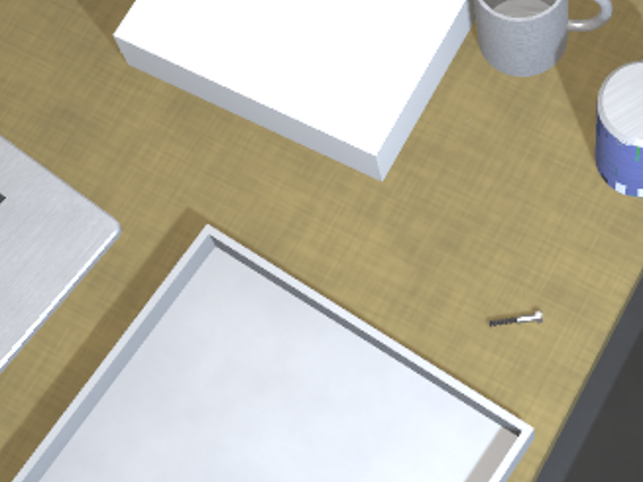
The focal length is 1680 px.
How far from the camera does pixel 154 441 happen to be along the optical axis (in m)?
1.344

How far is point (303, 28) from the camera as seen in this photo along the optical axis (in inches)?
55.08

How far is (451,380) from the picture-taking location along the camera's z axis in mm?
1299

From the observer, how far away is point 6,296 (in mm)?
1396

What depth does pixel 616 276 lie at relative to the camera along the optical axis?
134.3 cm

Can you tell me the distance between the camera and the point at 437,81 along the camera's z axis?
1.419m

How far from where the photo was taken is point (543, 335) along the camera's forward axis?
133.4cm
